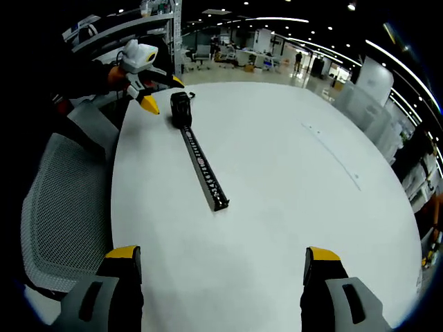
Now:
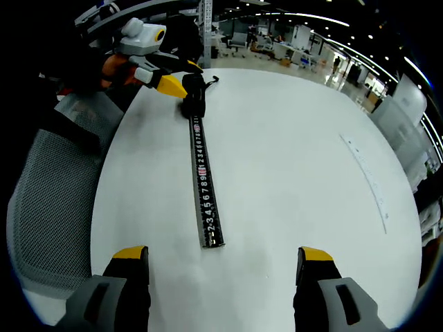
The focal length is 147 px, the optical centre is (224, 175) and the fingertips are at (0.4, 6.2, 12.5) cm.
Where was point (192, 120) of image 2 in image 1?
[183, 129]
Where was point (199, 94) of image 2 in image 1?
[186, 108]
